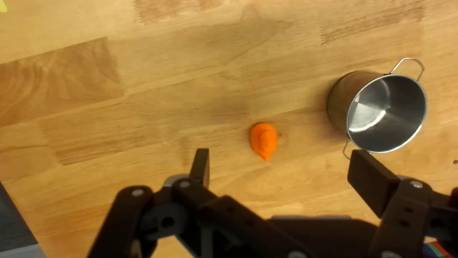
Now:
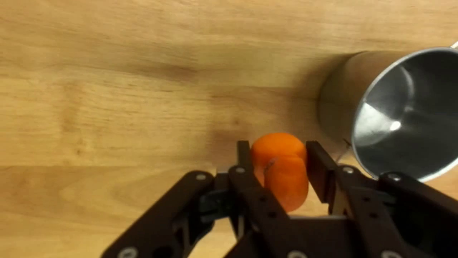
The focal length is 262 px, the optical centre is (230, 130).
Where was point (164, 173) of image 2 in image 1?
[243, 175]
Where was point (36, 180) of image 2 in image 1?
hidden
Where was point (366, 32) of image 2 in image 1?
[346, 62]
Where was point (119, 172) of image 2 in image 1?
[218, 181]
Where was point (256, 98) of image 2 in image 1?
[288, 118]
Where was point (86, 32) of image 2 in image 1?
[185, 110]
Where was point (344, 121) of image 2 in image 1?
[342, 124]
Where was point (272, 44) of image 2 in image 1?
[290, 86]
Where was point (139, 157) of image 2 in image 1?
[227, 169]
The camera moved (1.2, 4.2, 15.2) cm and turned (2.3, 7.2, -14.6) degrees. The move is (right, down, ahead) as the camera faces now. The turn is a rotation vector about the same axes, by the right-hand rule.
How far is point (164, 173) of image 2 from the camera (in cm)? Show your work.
Same point in image 1: (243, 175)
Lens distortion: small
Corrected for the turn = (243, 175) rotated by (-2.3, -7.2, 14.6) degrees = (197, 184)
Disparity in x = 197 - 164 = 33 px
Pixels from centre = 197 - 230 = -33 px
Depth = (focal length × move right - pixels from centre × move ahead) / disparity = (262 × 1.2 - (-33) × 15.2) / 33 = (314.4 - (-501.6)) / 33 = 816 / 33 = 24.7 cm
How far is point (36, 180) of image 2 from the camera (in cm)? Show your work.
Same point in image 1: hidden, so can't triangulate
Depth ≈ 23.9 cm
